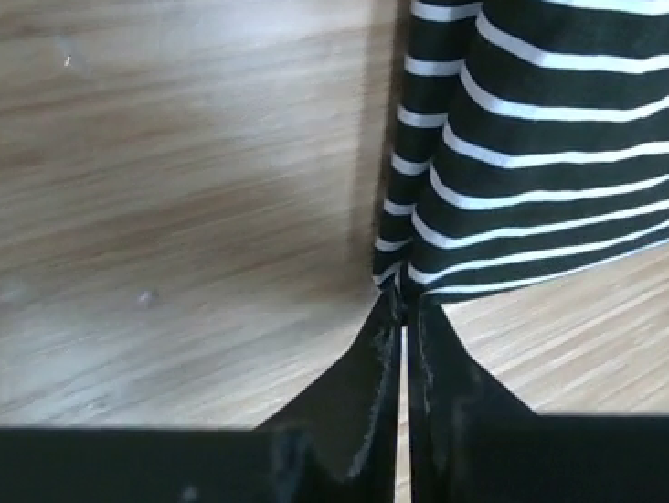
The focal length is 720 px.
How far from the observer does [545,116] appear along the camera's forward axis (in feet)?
0.413

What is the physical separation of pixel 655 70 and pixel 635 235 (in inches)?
2.32

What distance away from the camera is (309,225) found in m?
0.132

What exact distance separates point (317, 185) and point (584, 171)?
0.058 meters

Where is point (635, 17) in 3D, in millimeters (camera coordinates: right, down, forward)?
(53, -41, 120)

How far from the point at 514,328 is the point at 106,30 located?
0.436 feet

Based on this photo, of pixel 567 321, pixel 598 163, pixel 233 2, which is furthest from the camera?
pixel 567 321

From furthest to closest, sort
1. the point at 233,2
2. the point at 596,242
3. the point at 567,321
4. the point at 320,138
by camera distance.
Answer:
1. the point at 567,321
2. the point at 596,242
3. the point at 320,138
4. the point at 233,2

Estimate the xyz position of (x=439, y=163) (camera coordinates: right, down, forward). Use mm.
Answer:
(19, -16, 131)

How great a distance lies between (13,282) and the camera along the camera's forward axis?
108 millimetres

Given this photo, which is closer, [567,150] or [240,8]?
[240,8]

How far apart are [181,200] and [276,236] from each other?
0.067 feet

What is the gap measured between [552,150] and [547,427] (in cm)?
10.9

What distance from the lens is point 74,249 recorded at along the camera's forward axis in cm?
11.0

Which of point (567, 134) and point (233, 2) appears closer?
point (233, 2)

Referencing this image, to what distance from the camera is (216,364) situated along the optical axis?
13.9 centimetres

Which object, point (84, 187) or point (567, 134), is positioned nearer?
point (84, 187)

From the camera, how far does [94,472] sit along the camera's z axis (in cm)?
3.4

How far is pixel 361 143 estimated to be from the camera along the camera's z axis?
0.416 ft

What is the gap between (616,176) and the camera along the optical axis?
154 millimetres

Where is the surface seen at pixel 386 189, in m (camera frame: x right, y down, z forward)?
(0.010, -0.012, 0.137)

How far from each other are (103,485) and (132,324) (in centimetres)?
9.3

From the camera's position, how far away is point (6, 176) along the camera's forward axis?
0.099m
